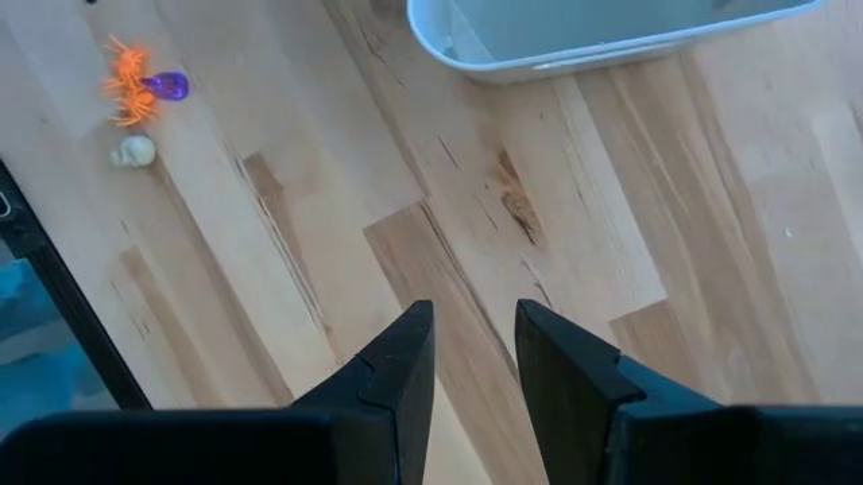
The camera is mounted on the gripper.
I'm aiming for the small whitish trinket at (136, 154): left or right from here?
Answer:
Left.
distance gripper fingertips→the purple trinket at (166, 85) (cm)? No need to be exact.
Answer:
23 centimetres.
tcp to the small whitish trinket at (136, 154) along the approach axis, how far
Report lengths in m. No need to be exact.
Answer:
0.14 metres.
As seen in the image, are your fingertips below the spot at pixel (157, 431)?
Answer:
No.
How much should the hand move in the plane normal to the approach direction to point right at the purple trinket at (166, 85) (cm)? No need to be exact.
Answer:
Left: 16 centimetres, up: 5 centimetres.
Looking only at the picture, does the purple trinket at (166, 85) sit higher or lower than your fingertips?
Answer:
Higher.
